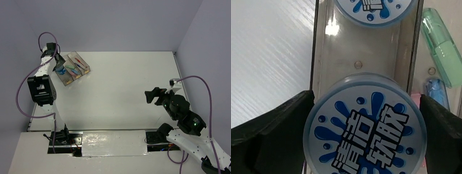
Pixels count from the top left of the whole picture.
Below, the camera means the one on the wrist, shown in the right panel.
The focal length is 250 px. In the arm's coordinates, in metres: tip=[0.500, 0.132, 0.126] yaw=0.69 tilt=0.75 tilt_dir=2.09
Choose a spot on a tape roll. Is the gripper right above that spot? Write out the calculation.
Tape roll: pixel (365, 137)
Going straight down, the gripper lands at: (366, 98)
Offset right in the picture: about -0.005 m
Offset up in the picture: about -0.009 m
Picture right, in the arm's axes = (cos(yaw), sin(yaw)) = (cos(0.69), sin(0.69)) = (0.771, 0.637)
Picture up, in the arm's axes = (-sin(yaw), cos(yaw)) = (-0.637, 0.771)
Move = offset right * picture right + offset up * picture up = -0.005 * (0.771, 0.637) + (-0.009) * (-0.637, 0.771) = (0.002, -0.010) m
New position = tip + move = (0.500, 0.132) + (0.002, -0.010) = (0.502, 0.122) m
Distance to move = sqrt(0.002^2 + (-0.010)^2) = 0.010 m
Lined up (within 0.02 m)? 0.010 < 0.02, so yes
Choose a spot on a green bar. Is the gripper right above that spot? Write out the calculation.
Green bar: pixel (443, 48)
Going straight down, the gripper lands at: (366, 98)
Offset right in the picture: about 0.088 m
Offset up in the picture: about 0.026 m
Picture right, in the arm's axes = (cos(yaw), sin(yaw)) = (cos(0.69), sin(0.69)) = (0.771, 0.637)
Picture up, in the arm's axes = (-sin(yaw), cos(yaw)) = (-0.637, 0.771)
Move = offset right * picture right + offset up * picture up = 0.088 * (0.771, 0.637) + 0.026 * (-0.637, 0.771) = (0.051, 0.076) m
New position = tip + move = (0.500, 0.132) + (0.051, 0.076) = (0.551, 0.208) m
Distance to move = sqrt(0.051^2 + 0.076^2) = 0.092 m
Lined up (within 0.02 m)? 0.092 >= 0.02, so no
